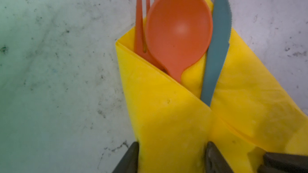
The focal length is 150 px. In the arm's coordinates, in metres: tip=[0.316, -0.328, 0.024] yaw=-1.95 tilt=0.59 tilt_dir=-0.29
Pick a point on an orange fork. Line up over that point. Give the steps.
Orange fork: pixel (140, 10)
Spot straight below the gripper: (172, 152)
Offset right in the image ≈ -0.021 m
Offset up in the image ≈ 0.088 m
Image right, in the arm's axes = (cos(yaw), sin(yaw)) = (cos(-1.95), sin(-1.95)) = (-0.370, -0.929)
Image up, in the arm's axes = (-sin(yaw), cos(yaw)) = (0.929, -0.370)
Move = offset right · image right + offset up · image up = -0.021 · (-0.370, -0.929) + 0.088 · (0.929, -0.370) = (0.090, -0.013) m
Goal = tip + move = (0.316, -0.328) + (0.090, -0.013) = (0.406, -0.341) m
Distance to move = √(0.090² + (-0.013)²) = 0.091 m
Lined up already (within 0.02 m)? 0.091 ≥ 0.02, so no
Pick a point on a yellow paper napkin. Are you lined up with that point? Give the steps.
Yellow paper napkin: pixel (172, 119)
Spot straight below the gripper: (172, 152)
Offset right in the image ≈ 0.001 m
Offset up in the image ≈ 0.022 m
Image right, in the arm's axes = (cos(yaw), sin(yaw)) = (cos(-1.95), sin(-1.95)) = (-0.370, -0.929)
Image up, in the arm's axes = (-sin(yaw), cos(yaw)) = (0.929, -0.370)
Move = offset right · image right + offset up · image up = 0.001 · (-0.370, -0.929) + 0.022 · (0.929, -0.370) = (0.020, -0.009) m
Goal = tip + move = (0.316, -0.328) + (0.020, -0.009) = (0.336, -0.337) m
Distance to move = √(0.020² + (-0.009)²) = 0.022 m
Lined up (within 0.02 m)? 0.022 ≥ 0.02, so no
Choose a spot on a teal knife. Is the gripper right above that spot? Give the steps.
Teal knife: pixel (218, 38)
Spot straight below the gripper: (172, 152)
Offset right in the image ≈ 0.030 m
Offset up in the image ≈ 0.068 m
Image right, in the arm's axes = (cos(yaw), sin(yaw)) = (cos(-1.95), sin(-1.95)) = (-0.370, -0.929)
Image up, in the arm's axes = (-sin(yaw), cos(yaw)) = (0.929, -0.370)
Move = offset right · image right + offset up · image up = 0.030 · (-0.370, -0.929) + 0.068 · (0.929, -0.370) = (0.052, -0.053) m
Goal = tip + move = (0.316, -0.328) + (0.052, -0.053) = (0.368, -0.381) m
Distance to move = √(0.052² + (-0.053)²) = 0.074 m
Lined up (within 0.02 m)? 0.074 ≥ 0.02, so no
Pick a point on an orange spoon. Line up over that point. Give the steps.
Orange spoon: pixel (178, 31)
Spot straight below the gripper: (172, 152)
Offset right in the image ≈ 0.005 m
Offset up in the image ≈ 0.071 m
Image right, in the arm's axes = (cos(yaw), sin(yaw)) = (cos(-1.95), sin(-1.95)) = (-0.370, -0.929)
Image up, in the arm's axes = (-sin(yaw), cos(yaw)) = (0.929, -0.370)
Move = offset right · image right + offset up · image up = 0.005 · (-0.370, -0.929) + 0.071 · (0.929, -0.370) = (0.064, -0.031) m
Goal = tip + move = (0.316, -0.328) + (0.064, -0.031) = (0.380, -0.359) m
Distance to move = √(0.064² + (-0.031)²) = 0.071 m
Lined up already (within 0.02 m)? 0.071 ≥ 0.02, so no
